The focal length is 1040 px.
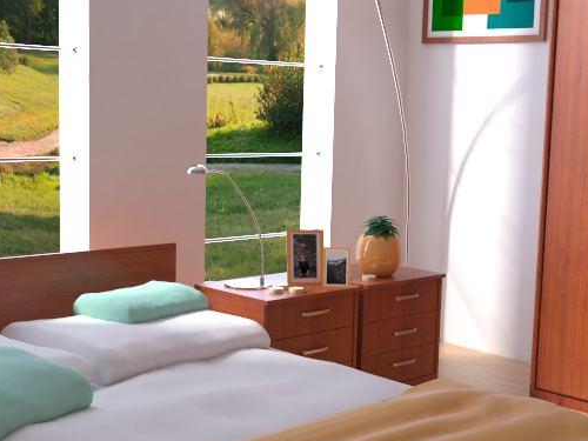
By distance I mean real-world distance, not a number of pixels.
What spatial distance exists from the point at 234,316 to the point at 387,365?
0.80 meters

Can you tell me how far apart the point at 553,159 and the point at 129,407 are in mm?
1869

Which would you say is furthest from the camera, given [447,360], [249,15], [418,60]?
[249,15]

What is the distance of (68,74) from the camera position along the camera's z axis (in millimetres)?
3710

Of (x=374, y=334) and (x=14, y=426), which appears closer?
(x=14, y=426)

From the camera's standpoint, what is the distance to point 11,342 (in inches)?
113

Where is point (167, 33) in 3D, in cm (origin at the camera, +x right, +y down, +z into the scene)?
(-46, -68, 382)

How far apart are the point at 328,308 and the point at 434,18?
1.68m

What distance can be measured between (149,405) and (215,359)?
517 mm

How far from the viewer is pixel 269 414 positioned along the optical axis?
254 centimetres

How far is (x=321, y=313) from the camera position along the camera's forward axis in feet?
11.5

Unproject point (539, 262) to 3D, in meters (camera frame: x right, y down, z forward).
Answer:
(0.89, 0.15, 3.72)

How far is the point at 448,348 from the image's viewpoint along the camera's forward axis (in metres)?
4.55

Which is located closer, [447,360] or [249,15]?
[447,360]

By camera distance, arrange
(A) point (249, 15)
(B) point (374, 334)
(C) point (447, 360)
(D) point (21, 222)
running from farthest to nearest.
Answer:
1. (A) point (249, 15)
2. (D) point (21, 222)
3. (C) point (447, 360)
4. (B) point (374, 334)

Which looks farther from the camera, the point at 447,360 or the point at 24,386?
the point at 447,360

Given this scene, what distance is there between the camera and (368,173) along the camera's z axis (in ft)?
15.2

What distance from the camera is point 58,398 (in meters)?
2.45

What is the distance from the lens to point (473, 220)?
14.8 ft

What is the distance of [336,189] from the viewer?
14.8ft

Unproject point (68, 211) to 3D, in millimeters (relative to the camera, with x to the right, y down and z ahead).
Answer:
(-800, -33, 3768)

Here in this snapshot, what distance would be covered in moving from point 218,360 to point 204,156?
1.17 meters

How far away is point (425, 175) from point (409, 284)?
0.99 metres
